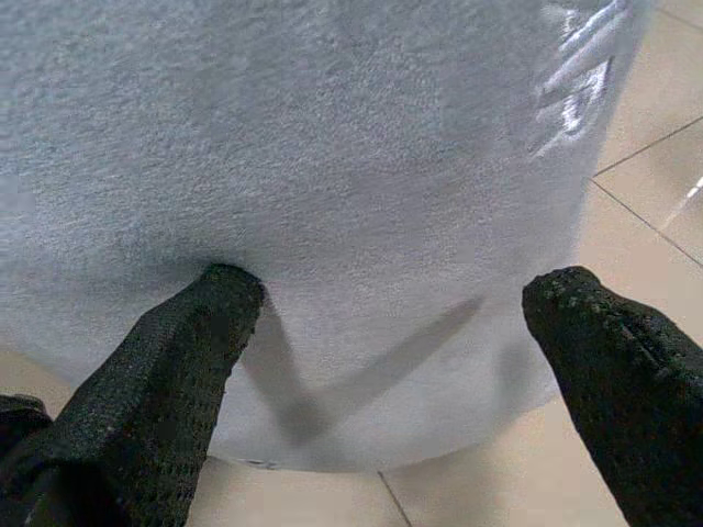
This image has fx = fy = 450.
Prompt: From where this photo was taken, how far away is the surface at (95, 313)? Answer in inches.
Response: 4.2 in

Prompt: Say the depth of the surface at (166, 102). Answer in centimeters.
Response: 6.8 cm

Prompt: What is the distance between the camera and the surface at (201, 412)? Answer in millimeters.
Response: 76 mm

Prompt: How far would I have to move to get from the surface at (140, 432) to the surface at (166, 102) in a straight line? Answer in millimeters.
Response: 48 mm

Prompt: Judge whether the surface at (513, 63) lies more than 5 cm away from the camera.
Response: Yes

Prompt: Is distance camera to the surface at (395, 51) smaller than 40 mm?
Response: No

